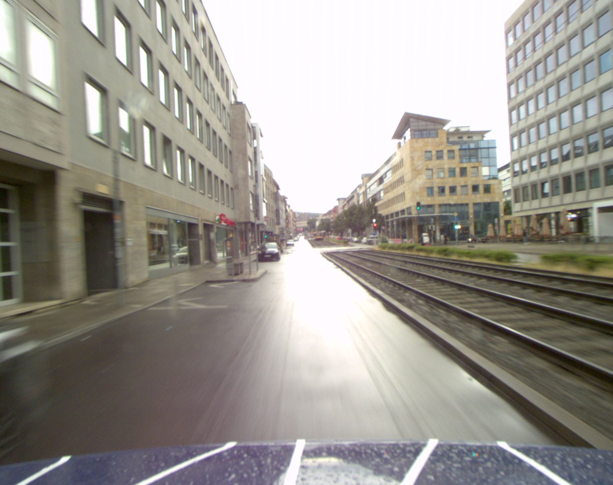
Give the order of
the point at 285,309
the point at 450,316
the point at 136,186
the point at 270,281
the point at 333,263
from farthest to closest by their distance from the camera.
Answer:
the point at 333,263 > the point at 270,281 > the point at 136,186 > the point at 285,309 > the point at 450,316

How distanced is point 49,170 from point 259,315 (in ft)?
19.7

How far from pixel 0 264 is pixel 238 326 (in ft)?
21.3

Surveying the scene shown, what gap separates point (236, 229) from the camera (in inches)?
1411

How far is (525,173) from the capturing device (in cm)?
4816

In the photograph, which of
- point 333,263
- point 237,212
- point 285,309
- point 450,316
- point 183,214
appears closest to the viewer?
point 450,316

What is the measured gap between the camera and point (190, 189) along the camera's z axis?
852 inches

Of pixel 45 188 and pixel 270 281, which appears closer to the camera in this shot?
pixel 45 188

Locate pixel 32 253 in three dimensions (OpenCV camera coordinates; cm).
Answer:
(-673, 28, 954)

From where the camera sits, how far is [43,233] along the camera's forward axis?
31.9ft

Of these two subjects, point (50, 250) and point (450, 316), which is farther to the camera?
point (50, 250)

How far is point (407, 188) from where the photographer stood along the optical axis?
7624 centimetres

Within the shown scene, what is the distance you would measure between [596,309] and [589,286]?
355 centimetres

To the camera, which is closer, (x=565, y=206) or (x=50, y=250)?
(x=50, y=250)

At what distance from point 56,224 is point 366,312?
797cm

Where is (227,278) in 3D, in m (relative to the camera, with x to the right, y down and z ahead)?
(-3.43, 1.54, 16.79)

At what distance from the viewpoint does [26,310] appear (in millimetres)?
9227

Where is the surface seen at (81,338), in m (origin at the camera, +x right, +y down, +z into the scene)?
(-3.94, 1.68, 6.80)

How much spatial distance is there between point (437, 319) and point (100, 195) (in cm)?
1022

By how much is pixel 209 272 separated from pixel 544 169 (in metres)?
41.1

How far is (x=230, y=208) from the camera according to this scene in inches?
1295

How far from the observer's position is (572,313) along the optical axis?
7.93m

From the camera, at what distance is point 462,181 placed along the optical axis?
7237 cm
